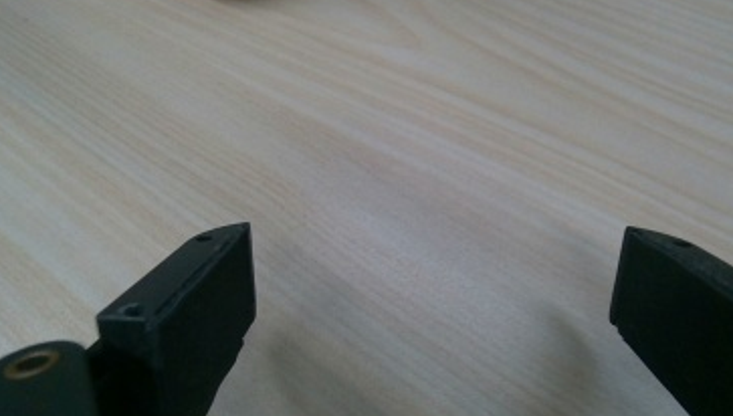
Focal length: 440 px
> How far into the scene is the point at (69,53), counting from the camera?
Maybe 16.3 cm.
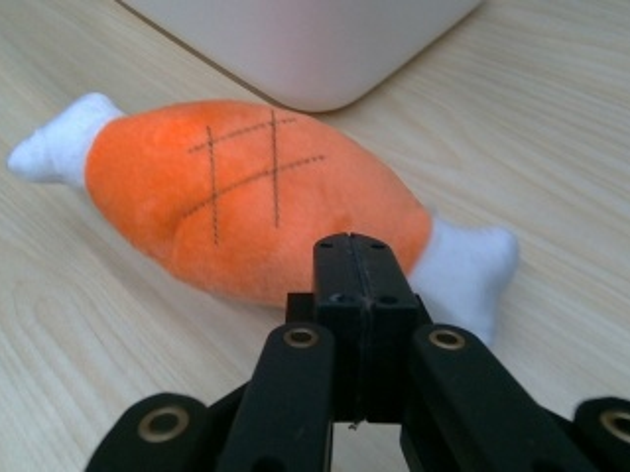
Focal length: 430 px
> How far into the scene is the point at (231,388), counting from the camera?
Maybe 15.2 cm.
